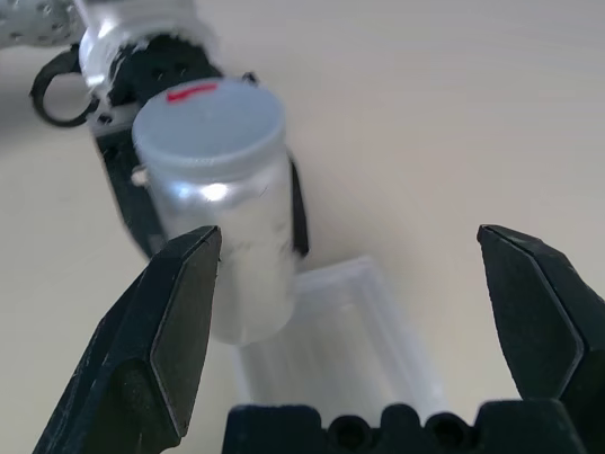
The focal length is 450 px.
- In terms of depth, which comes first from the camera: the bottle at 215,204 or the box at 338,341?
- Going with the bottle.
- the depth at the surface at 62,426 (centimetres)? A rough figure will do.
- Estimated at 7 centimetres.
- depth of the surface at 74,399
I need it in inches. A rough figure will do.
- 3 inches, roughly.
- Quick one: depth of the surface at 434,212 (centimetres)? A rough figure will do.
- Approximately 35 centimetres.
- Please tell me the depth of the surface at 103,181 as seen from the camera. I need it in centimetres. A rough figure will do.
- It's about 36 centimetres away.
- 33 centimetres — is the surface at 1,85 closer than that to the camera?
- no
